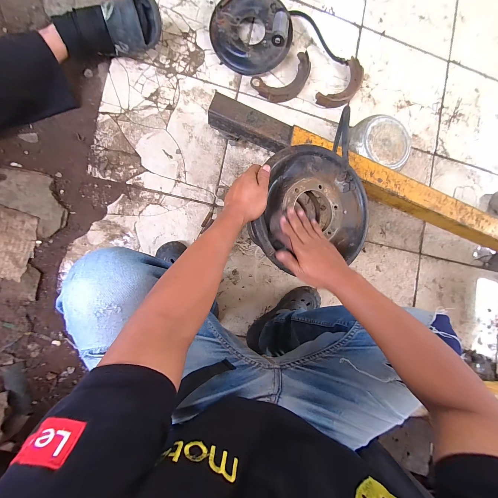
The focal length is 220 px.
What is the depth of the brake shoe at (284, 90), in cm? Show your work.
Edges: (251, 86), (308, 55)
True span across the line of sight ≈ 22.8 cm
Span in pixels = √((308 - 251)² + (86 - 55)²) = 65 px
Distance = focal length × true span / span in pixels = 220 × 22.8 / 65 = 77.2 cm
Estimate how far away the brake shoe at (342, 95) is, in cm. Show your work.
Edges: (358, 60), (317, 104)
True span across the line of sight ≈ 22.1 cm
Span in pixels = √((358 - 317)² + (104 - 60)²) = 60 px
Distance = focal length × true span / span in pixels = 220 × 22.1 / 60 = 81.0 cm
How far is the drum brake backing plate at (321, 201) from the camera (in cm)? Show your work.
Edges: (291, 146), (291, 273)
True span across the line of sight ≈ 26.3 cm
Span in pixels = 273 - 146 = 127 px
Distance = focal length × true span / span in pixels = 220 × 26.3 / 127 = 45.6 cm
